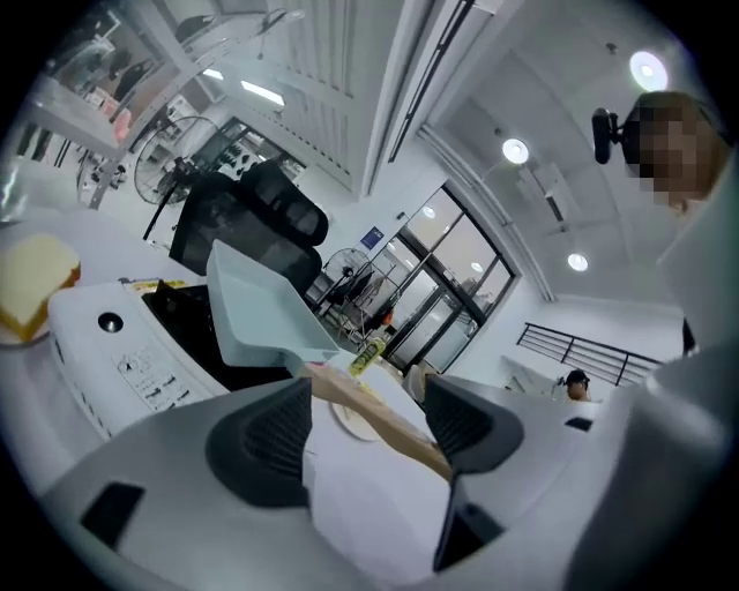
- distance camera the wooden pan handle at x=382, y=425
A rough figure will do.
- 0.1 metres
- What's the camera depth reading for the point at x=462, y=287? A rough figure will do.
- 4.1 metres
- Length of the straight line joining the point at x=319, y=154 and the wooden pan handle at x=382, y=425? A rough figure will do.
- 4.3 metres
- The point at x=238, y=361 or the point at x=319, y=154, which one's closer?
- The point at x=238, y=361
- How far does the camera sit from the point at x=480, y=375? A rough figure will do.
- 4.2 metres
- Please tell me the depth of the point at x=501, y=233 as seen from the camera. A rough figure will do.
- 3.9 metres
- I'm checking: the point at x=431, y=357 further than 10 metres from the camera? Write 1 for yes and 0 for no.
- 0
